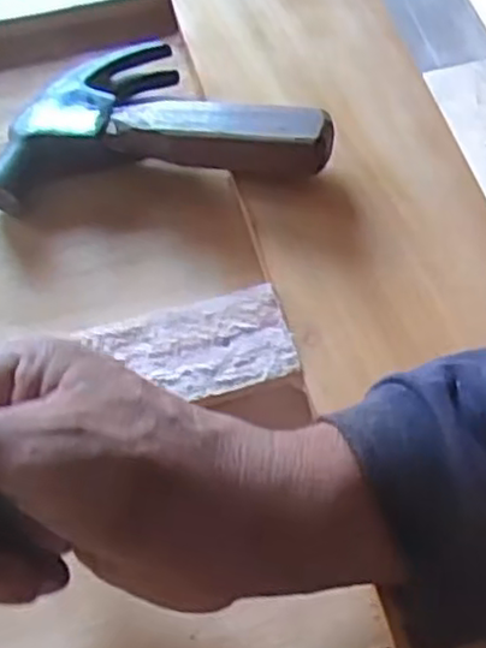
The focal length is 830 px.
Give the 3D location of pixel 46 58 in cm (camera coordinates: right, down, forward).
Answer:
(-10.6, -14.4, 45.7)

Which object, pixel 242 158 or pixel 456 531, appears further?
pixel 242 158

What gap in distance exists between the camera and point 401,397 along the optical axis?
0.891 ft

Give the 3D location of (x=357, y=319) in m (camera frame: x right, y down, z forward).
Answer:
(0.051, -0.002, 0.362)

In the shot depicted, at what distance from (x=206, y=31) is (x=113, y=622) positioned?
0.997 ft

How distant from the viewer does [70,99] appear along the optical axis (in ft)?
1.346

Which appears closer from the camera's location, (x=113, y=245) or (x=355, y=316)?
(x=355, y=316)

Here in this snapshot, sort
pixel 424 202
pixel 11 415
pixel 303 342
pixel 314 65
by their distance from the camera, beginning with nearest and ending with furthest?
pixel 11 415 → pixel 303 342 → pixel 424 202 → pixel 314 65

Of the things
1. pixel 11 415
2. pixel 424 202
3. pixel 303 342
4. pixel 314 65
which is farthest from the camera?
pixel 314 65

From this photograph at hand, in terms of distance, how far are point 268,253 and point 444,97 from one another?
143.8cm

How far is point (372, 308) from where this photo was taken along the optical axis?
1.196ft

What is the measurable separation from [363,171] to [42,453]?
0.767 ft

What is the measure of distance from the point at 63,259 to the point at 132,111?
7.9cm

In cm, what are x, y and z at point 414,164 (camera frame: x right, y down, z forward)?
(8.5, -7.9, 40.4)

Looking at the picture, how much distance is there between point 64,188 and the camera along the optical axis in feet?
1.343

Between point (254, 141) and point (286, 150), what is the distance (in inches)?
0.61

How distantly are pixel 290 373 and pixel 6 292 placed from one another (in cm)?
13.9

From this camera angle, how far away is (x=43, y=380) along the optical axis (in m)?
0.257

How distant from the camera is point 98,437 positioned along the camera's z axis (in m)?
0.235

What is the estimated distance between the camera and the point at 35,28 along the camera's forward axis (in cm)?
45.5

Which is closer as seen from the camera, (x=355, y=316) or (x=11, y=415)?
(x=11, y=415)

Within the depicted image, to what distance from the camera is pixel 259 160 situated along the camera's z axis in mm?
387

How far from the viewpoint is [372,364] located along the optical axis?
351mm
